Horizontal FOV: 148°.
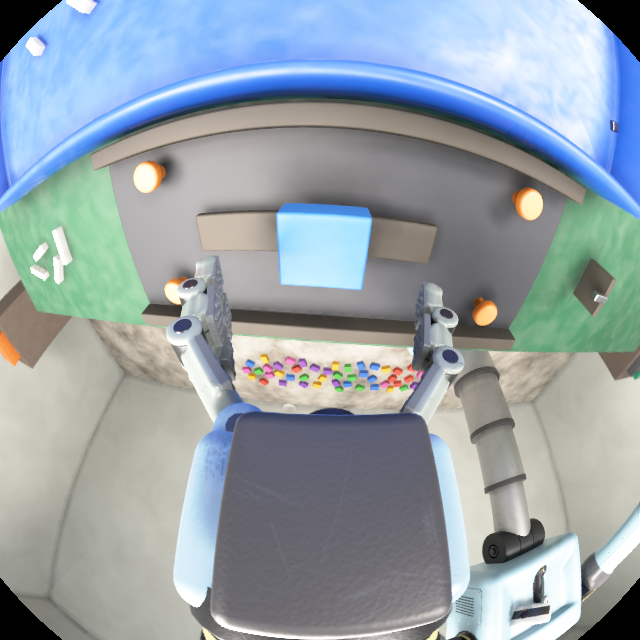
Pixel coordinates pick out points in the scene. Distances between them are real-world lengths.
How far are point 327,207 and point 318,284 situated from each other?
0.055 meters

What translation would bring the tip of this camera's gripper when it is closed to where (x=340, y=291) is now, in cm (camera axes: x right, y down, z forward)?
(1.8, -0.9, 9.2)

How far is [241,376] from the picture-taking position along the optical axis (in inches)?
66.27

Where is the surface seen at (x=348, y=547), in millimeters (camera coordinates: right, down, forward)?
(3, 28, 21)

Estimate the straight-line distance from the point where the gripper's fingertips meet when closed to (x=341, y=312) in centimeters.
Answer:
11.2

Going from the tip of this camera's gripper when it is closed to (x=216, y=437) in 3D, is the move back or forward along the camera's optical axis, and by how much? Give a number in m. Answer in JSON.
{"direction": "back", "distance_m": 0.093}

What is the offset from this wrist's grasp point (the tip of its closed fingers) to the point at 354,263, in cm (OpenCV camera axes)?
(2.2, -2.0, 1.8)

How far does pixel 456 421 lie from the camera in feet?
5.722

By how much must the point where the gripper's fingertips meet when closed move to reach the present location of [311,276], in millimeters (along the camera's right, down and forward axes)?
(-7, -12, 27)

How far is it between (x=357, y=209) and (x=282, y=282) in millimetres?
74

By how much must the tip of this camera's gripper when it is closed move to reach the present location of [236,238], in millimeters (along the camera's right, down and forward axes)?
(-71, -50, 46)

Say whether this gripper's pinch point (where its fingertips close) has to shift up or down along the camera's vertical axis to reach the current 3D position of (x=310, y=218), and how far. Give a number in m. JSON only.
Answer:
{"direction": "up", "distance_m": 0.044}

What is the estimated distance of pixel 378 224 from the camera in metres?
0.176

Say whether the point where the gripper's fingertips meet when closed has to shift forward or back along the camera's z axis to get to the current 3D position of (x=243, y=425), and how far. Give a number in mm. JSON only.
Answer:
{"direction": "back", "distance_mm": 111}

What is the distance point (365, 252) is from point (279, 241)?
0.057m

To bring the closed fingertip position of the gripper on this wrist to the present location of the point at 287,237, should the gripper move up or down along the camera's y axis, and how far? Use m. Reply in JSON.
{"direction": "up", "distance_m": 0.035}

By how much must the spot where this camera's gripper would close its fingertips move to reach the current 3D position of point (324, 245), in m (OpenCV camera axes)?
(0.001, -0.030, 0.010)

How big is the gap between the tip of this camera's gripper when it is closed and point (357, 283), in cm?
3.8

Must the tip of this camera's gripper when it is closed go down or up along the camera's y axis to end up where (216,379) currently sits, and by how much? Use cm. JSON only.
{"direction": "down", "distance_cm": 3.6}

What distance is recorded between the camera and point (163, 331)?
4.727 ft
